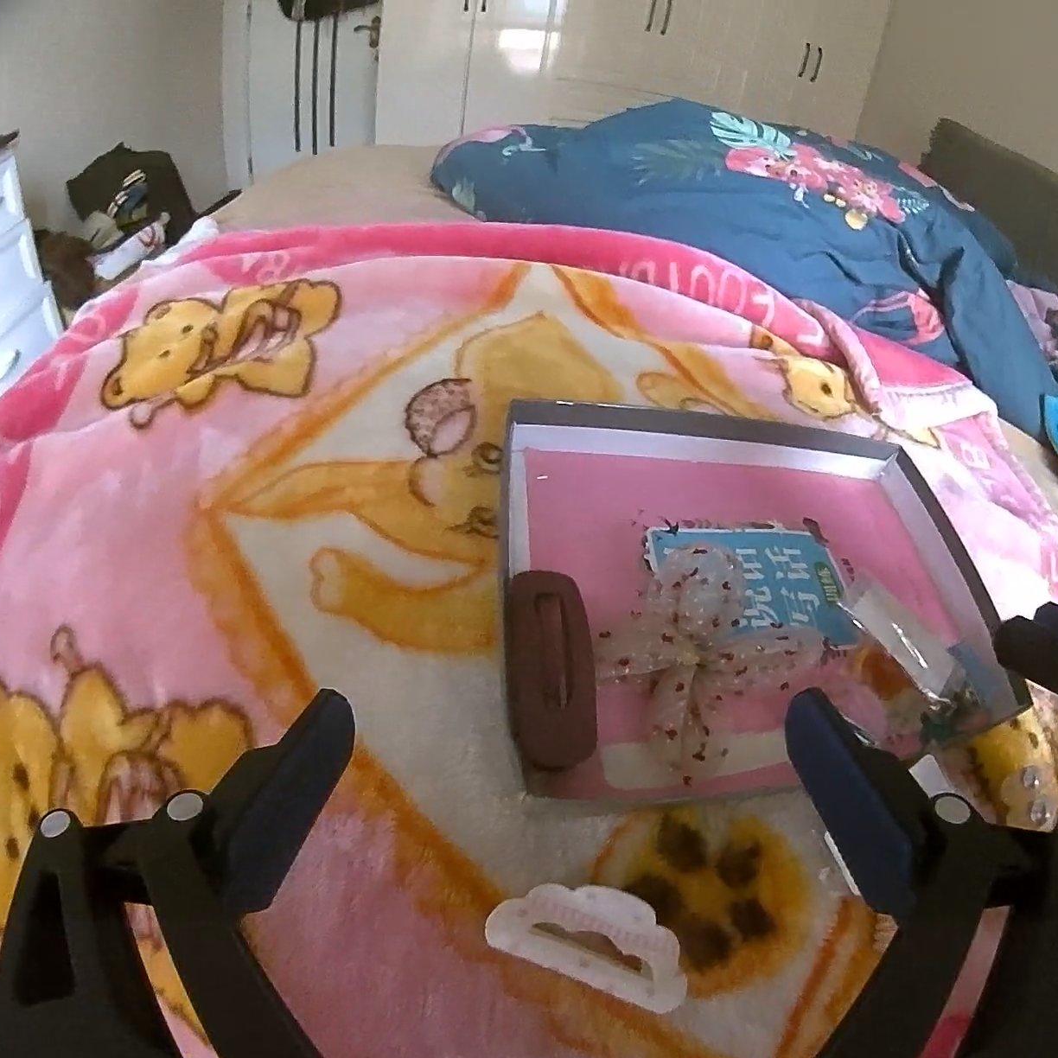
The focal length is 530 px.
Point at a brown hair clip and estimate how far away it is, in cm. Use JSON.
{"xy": [551, 684], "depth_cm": 21.0}
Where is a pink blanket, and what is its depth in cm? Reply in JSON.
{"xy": [136, 537], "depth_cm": 23.4}
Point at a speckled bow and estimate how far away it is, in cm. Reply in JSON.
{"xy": [680, 666], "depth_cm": 22.5}
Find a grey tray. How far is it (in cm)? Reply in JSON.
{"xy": [706, 442], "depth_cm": 34.1}
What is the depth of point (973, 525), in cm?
35.2
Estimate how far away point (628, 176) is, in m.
0.49
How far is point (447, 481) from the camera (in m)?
0.31
